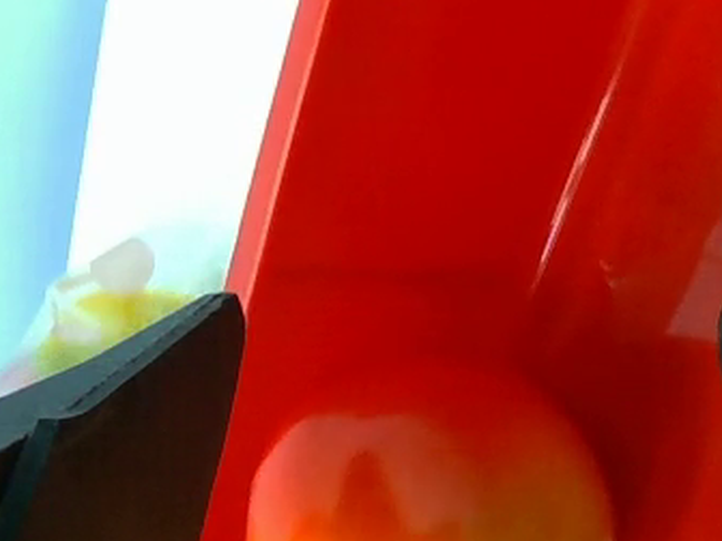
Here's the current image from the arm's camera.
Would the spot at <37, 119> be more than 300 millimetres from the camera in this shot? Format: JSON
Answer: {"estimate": true}
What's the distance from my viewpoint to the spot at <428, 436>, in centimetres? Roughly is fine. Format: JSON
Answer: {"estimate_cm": 17}
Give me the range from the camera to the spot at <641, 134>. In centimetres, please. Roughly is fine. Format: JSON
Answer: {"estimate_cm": 18}
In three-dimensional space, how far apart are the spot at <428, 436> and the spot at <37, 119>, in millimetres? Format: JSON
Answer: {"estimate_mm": 548}
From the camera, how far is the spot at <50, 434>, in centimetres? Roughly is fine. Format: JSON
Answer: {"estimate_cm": 9}
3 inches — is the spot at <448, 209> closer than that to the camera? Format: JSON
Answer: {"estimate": false}
